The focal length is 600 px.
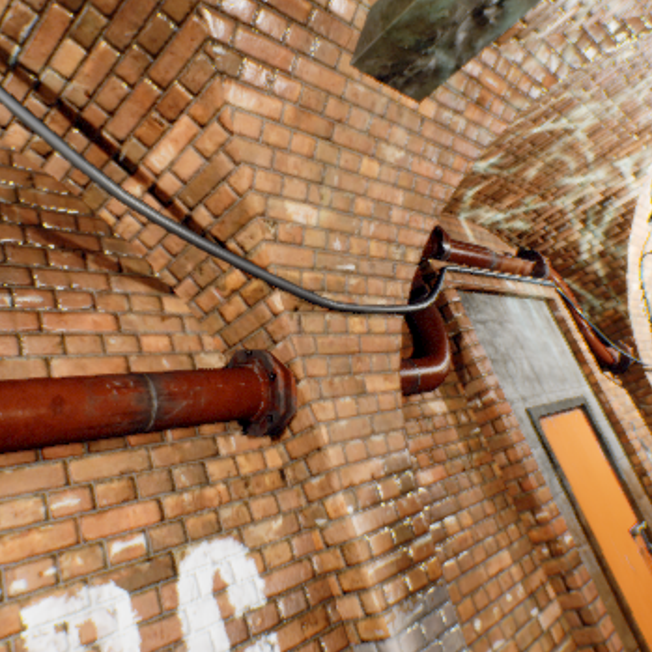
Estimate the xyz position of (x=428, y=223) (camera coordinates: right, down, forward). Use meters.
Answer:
(0.56, -0.57, 3.26)

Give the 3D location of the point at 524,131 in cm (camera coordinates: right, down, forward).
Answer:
(151, -150, 452)

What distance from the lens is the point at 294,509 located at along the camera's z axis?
2.59 metres

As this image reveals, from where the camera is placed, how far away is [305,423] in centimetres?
255

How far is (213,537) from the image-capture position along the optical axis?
2256 millimetres

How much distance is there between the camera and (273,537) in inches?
96.5

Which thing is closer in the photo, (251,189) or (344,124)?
(251,189)

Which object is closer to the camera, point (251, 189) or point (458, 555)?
point (251, 189)

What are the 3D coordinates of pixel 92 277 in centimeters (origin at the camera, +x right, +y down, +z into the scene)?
(-94, -20, 237)

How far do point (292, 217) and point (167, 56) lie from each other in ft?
2.56

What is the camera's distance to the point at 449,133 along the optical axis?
10.4 ft

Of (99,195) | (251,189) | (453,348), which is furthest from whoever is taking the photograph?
(453,348)

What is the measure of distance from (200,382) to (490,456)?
2378 millimetres

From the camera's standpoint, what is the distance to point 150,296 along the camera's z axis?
8.33ft

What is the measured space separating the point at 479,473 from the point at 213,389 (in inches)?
83.6

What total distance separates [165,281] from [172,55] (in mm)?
993

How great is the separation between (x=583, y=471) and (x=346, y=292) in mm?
3023

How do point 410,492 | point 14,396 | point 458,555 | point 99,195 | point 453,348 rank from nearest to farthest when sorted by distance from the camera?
point 14,396 → point 99,195 → point 410,492 → point 458,555 → point 453,348

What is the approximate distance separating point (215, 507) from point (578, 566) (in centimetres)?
253

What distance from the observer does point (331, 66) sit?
2.38 metres

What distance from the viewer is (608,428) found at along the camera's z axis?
5.53 m

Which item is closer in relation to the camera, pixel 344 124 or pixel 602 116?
pixel 344 124

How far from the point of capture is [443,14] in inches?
92.8
